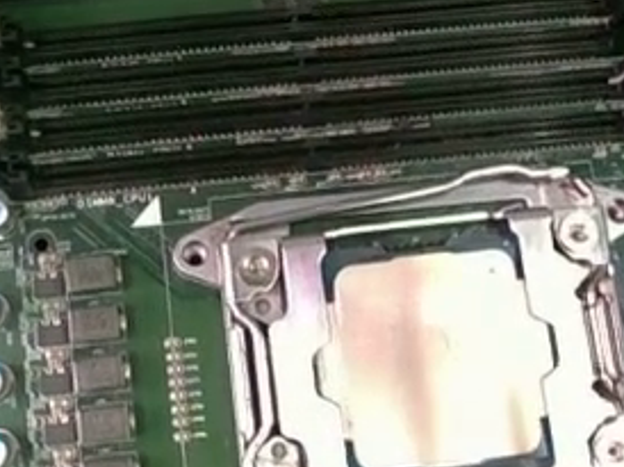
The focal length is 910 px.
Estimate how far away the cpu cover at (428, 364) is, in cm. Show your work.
Physical span ≈ 8.3 cm
Edges: (236, 395), (622, 333)
Span in the image = sqrt((622 - 236)^2 + (395 - 333)^2) = 391 px
Distance = focal length * physical span / span in the image = 910 * 8.3 / 391 = 19.3 cm
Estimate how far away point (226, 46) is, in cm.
20.1
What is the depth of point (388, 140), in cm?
19.7
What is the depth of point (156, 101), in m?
0.199
